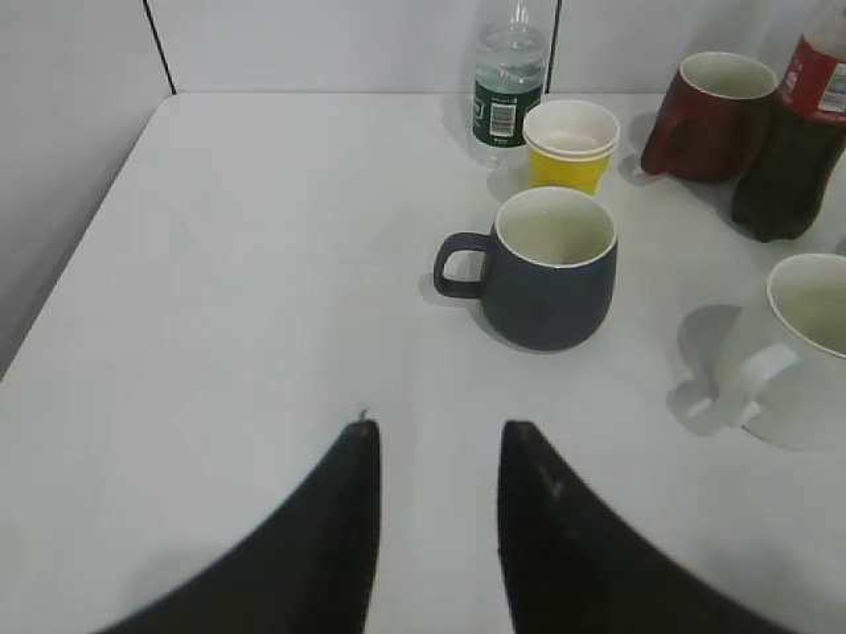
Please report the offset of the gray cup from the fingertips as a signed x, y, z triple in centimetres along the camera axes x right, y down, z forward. [7.1, -5.0, 27.1]
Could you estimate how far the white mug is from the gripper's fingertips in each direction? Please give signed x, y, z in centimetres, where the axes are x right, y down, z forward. [18.7, -0.4, 22.0]
